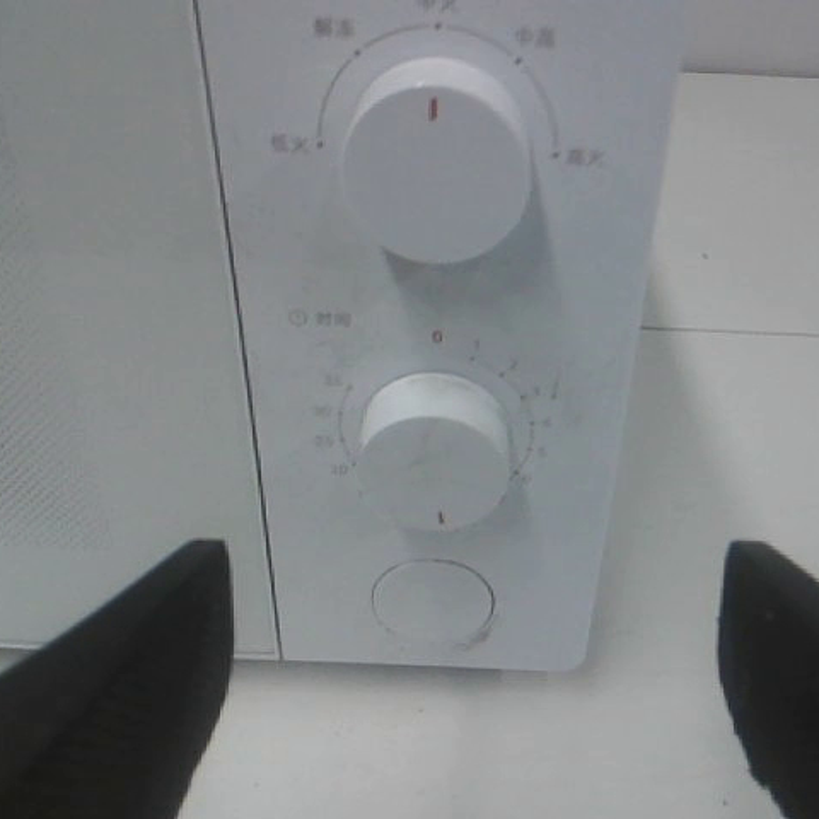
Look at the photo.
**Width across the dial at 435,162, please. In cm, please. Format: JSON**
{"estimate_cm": 3.7}

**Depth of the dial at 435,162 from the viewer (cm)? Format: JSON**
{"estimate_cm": 16.5}

